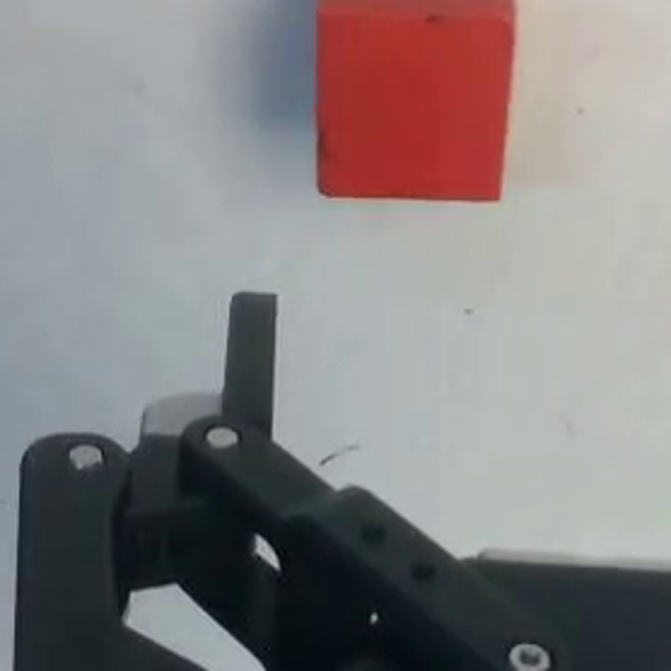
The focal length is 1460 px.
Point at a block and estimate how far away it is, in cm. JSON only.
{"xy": [413, 22], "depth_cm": 35.3}
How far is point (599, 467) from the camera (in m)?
0.507
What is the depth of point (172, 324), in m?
0.470
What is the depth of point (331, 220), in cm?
44.5
